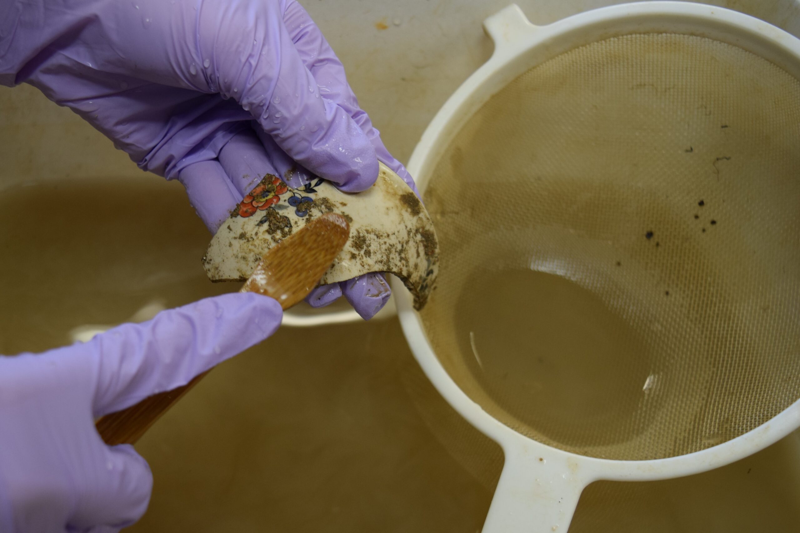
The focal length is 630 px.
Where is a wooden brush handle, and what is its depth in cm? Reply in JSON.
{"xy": [267, 280], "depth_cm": 22.6}
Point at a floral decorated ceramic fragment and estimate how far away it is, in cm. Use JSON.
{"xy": [368, 244], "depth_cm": 24.3}
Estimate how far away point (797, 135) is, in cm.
27.8
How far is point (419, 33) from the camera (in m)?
0.359
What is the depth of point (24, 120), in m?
0.350
